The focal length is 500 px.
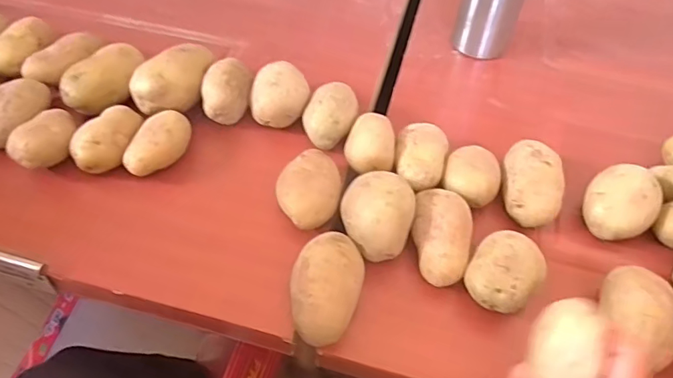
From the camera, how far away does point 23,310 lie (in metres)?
0.61

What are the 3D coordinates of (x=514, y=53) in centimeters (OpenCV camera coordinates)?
(23.2, -17.8, 64.9)

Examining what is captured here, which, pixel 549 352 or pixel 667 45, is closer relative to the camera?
pixel 549 352

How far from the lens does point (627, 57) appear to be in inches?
25.96

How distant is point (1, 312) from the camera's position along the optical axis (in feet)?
1.93

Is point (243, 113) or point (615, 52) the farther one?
point (615, 52)

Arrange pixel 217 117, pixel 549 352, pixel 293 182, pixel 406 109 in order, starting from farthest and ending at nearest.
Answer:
pixel 406 109 > pixel 217 117 > pixel 293 182 > pixel 549 352

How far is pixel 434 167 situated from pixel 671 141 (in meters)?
0.25

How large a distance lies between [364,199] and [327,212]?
4.4cm

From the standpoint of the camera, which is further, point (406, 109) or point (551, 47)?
point (551, 47)

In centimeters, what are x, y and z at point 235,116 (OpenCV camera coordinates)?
(-10.3, -7.4, 50.6)

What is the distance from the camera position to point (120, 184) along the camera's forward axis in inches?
19.28

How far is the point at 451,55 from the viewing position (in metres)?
0.63

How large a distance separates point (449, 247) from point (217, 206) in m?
0.23

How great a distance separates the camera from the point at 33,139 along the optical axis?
451mm

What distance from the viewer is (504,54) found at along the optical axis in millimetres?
627

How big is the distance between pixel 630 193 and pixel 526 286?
0.14 meters

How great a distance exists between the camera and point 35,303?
63.0cm

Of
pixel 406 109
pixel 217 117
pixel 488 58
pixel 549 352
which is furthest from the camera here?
pixel 488 58

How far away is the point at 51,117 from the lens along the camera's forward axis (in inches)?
18.26

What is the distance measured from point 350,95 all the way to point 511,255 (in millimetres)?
222

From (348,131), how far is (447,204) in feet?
0.41

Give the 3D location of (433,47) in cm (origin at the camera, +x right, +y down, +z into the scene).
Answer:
(12.3, -17.9, 63.1)
